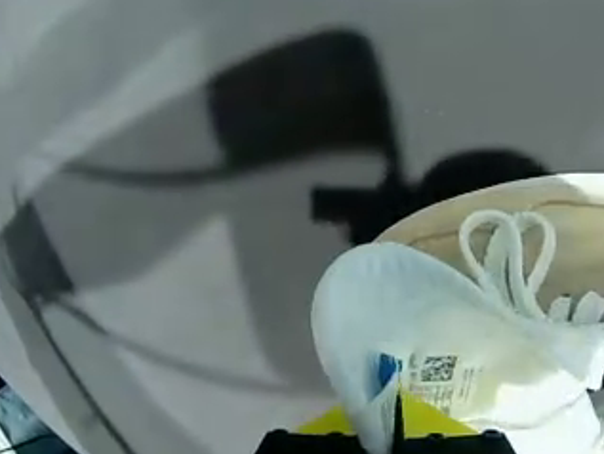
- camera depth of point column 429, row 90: 17.4 centimetres
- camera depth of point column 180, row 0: 23.3 centimetres
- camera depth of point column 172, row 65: 23.8 centimetres
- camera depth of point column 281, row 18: 20.3 centimetres
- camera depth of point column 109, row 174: 27.3 centimetres
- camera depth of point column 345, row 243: 20.0 centimetres
